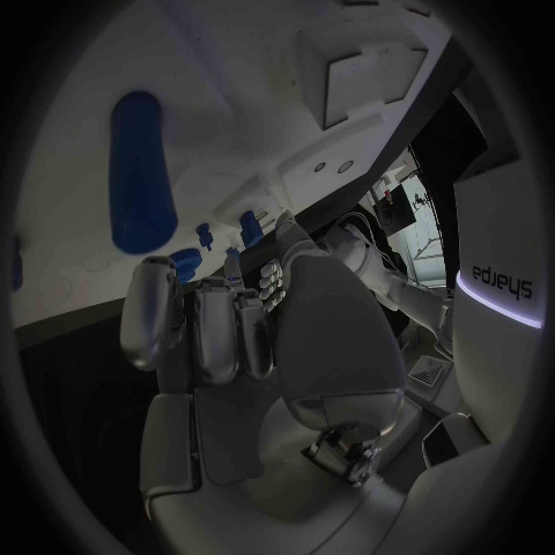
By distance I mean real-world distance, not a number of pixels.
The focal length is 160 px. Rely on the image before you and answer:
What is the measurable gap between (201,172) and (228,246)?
165mm

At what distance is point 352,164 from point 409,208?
157.2 centimetres

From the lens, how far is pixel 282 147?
10.2 cm

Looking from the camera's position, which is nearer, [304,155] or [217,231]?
[304,155]

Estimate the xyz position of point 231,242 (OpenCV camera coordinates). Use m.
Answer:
(-0.057, -0.038, 0.207)

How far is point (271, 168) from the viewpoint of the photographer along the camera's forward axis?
0.120 metres

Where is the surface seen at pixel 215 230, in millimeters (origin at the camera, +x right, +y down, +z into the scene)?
(-67, -43, 170)

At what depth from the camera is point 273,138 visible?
0.089 meters

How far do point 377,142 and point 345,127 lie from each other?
78mm

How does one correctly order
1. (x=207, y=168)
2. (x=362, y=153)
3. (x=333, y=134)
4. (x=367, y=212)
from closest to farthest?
(x=207, y=168)
(x=333, y=134)
(x=362, y=153)
(x=367, y=212)

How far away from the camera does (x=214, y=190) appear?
0.108 meters

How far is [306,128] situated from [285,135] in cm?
1.8

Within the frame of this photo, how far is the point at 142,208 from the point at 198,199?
0.095m

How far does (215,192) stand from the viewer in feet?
0.365

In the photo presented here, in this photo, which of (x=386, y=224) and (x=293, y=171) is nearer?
(x=293, y=171)

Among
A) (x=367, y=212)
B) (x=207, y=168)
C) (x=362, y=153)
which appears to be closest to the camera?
(x=207, y=168)

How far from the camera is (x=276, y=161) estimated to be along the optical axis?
0.376 feet

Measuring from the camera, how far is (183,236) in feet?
0.451

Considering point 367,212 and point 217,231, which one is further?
point 367,212

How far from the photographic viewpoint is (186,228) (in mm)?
130

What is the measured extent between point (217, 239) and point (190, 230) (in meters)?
0.060

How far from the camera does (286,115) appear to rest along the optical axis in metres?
0.075

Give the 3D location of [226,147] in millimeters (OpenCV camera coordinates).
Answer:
(-28, -62, 78)
